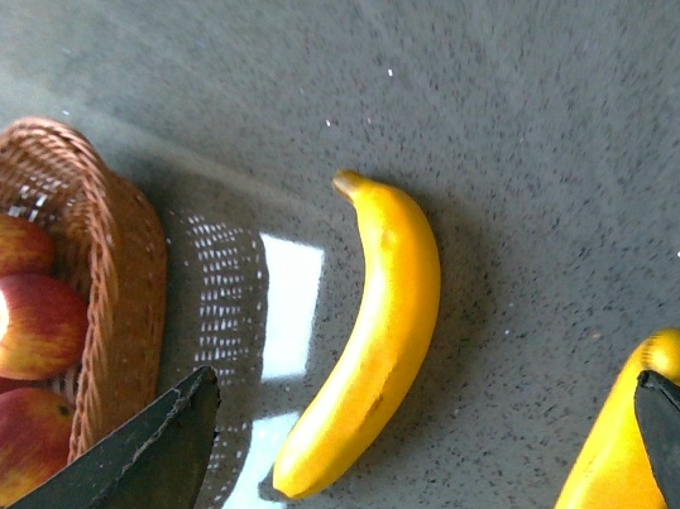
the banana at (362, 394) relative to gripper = 2.0 cm to the left; 11.2 cm down; 11.3 cm forward.
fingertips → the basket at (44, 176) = 42.8 cm.
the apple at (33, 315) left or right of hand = Left.
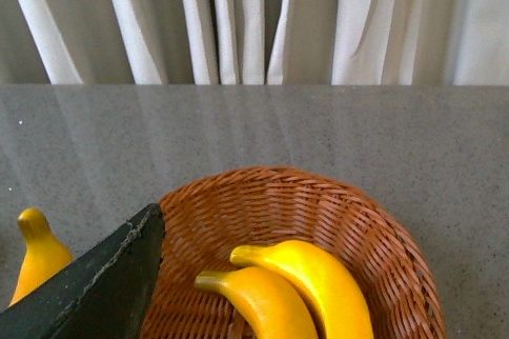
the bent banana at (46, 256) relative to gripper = 19.3 cm to the left; 16.2 cm down; 13.4 cm forward.
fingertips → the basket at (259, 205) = 28.4 cm.
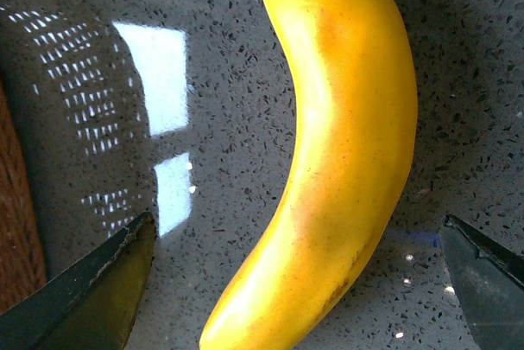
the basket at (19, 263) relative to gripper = 15.6 cm to the left; 9.1 cm down; 6.3 cm forward.
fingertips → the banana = 6.0 cm.
